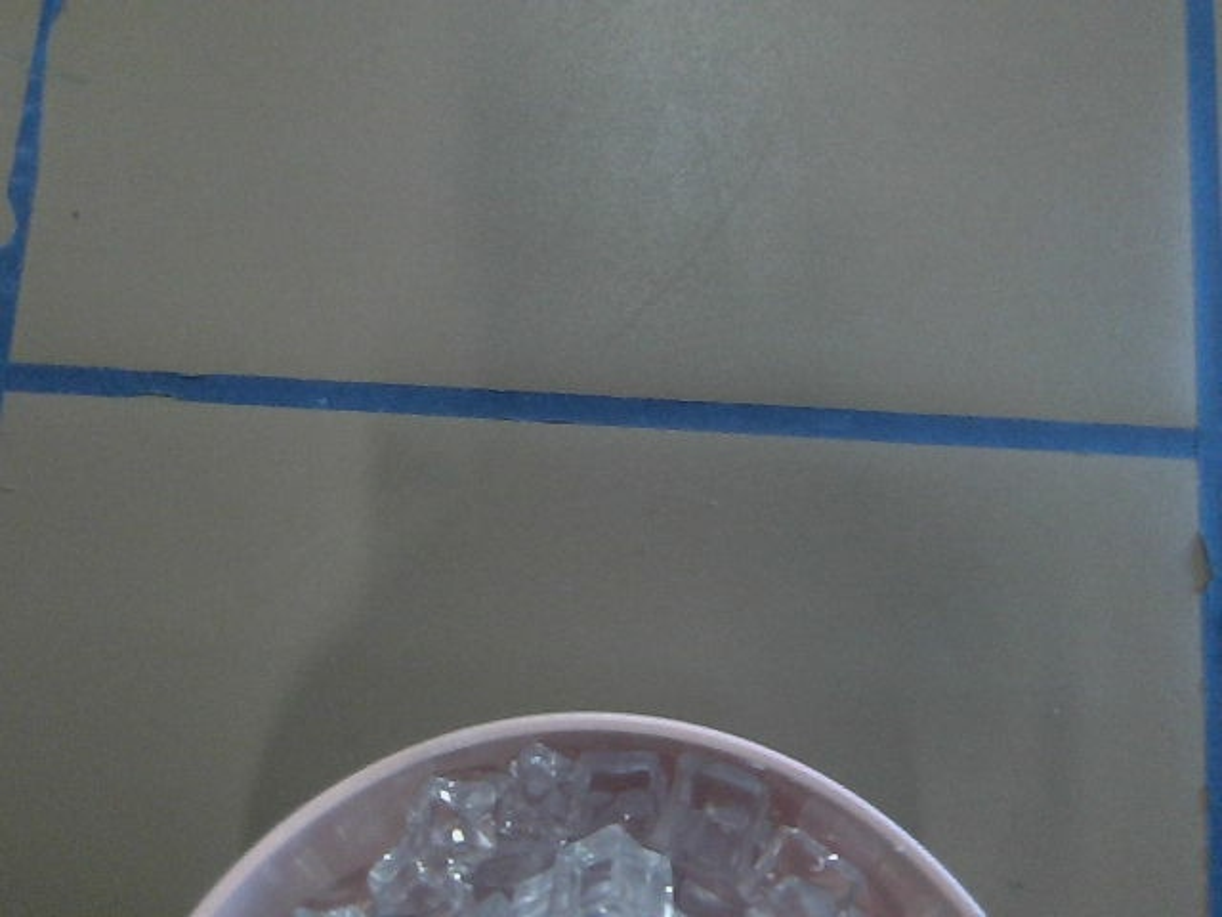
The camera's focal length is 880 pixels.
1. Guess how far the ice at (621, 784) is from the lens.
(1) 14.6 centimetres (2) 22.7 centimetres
2
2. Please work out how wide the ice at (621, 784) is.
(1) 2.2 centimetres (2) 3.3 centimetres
1
